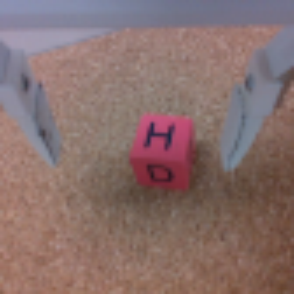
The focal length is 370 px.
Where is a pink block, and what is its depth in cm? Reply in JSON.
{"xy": [162, 152], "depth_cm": 22.4}
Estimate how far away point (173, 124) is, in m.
0.24
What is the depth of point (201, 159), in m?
0.26
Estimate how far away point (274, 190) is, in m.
0.24
